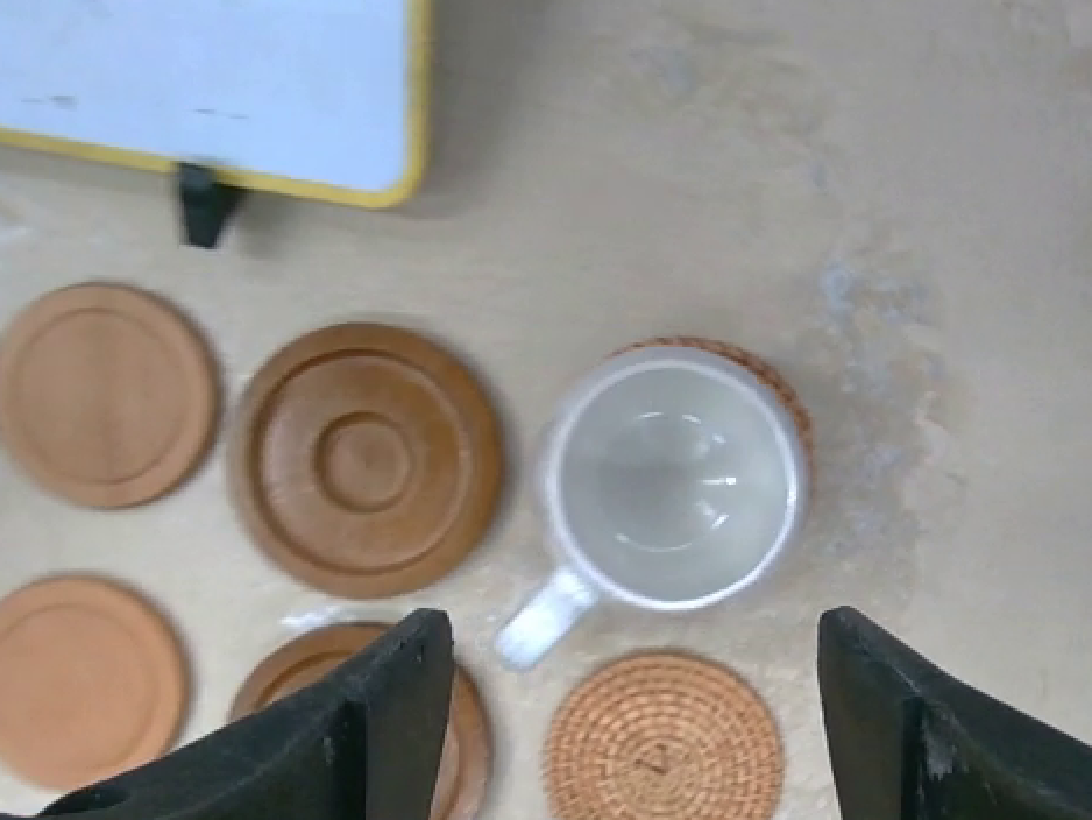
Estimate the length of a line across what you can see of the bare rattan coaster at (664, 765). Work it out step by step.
True size ~ 9.9 cm
Edges: (546, 766), (783, 766)
Size in pixels = 783 - 546 = 237 px
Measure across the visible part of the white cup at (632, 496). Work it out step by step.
True size ~ 7.8 cm
Edges: (590, 373), (672, 611)
Size in pixels = sqrt((672 - 590)**2 + (611 - 373)**2) = 252 px
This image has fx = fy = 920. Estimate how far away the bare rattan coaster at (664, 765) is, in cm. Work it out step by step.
Depth = focal length * true size / size in pixels = 920 * 9.9 / 237 = 38.4 cm
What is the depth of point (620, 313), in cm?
37.1
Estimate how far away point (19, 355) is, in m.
0.361
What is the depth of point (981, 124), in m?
0.370
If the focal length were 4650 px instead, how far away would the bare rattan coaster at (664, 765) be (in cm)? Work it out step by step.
Depth = focal length * true size / size in pixels = 4650 * 9.9 / 237 = 194.2 cm
